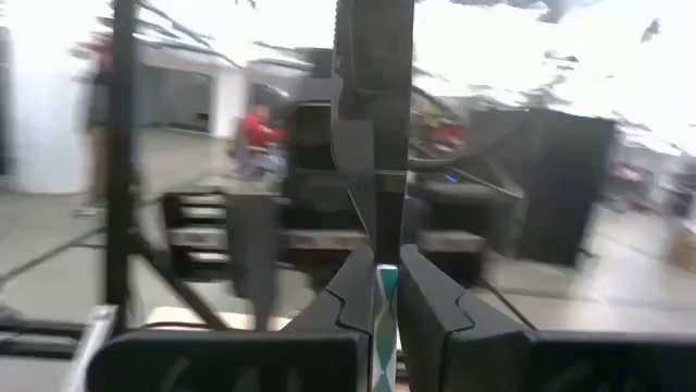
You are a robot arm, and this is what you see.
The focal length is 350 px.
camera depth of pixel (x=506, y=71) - 396 cm
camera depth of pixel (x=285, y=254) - 19 cm
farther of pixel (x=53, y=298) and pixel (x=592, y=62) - pixel (x=592, y=62)
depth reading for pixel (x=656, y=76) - 388 cm
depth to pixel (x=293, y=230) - 19 cm
